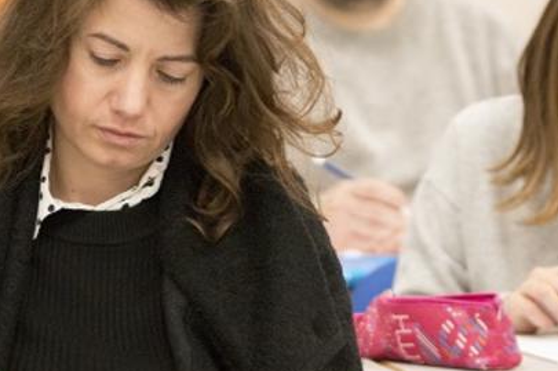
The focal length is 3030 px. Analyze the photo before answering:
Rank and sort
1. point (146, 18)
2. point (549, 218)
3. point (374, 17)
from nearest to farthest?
point (146, 18), point (549, 218), point (374, 17)

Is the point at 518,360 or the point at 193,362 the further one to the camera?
the point at 518,360

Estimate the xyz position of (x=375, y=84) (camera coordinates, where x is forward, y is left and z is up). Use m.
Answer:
(8.03, -0.26, 0.27)

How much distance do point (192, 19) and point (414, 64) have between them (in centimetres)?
416

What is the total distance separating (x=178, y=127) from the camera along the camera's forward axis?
4.05 m

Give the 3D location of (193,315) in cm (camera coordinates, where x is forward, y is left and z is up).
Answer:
(398, 11, -17)

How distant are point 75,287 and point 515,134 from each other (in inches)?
78.3

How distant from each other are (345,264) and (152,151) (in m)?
2.17

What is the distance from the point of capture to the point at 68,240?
4.08m

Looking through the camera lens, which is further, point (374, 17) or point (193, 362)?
point (374, 17)

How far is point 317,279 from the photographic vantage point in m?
4.01

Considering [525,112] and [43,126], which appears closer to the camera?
[43,126]

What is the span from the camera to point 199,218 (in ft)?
13.3

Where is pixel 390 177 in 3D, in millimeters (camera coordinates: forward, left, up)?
(7748, -285, 21)

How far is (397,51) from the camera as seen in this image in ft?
26.7

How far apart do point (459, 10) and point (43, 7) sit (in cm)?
428

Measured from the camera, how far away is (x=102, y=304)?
4.00 metres

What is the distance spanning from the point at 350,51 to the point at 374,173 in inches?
19.5

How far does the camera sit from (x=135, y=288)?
13.2ft

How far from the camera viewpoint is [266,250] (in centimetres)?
402

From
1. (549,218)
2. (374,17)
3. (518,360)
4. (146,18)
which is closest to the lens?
(146,18)

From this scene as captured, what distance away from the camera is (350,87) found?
26.4 ft

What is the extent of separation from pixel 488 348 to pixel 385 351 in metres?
0.24
